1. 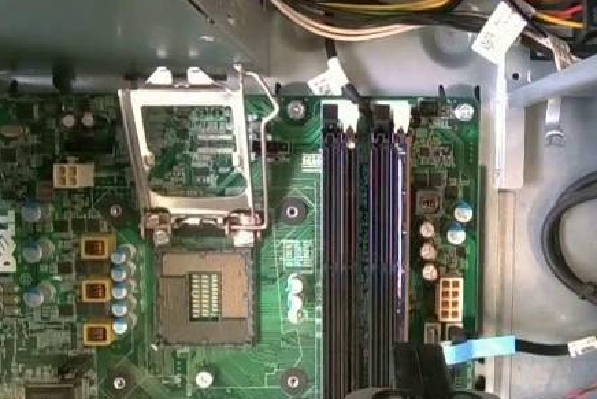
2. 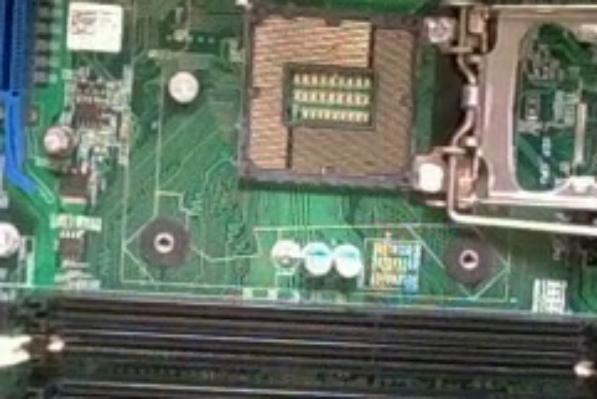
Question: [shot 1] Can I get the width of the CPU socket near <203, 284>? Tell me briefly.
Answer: Something like 4.1 centimeters.

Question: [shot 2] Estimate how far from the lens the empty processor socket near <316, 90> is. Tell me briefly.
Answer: Looks like 23.8 centimeters.

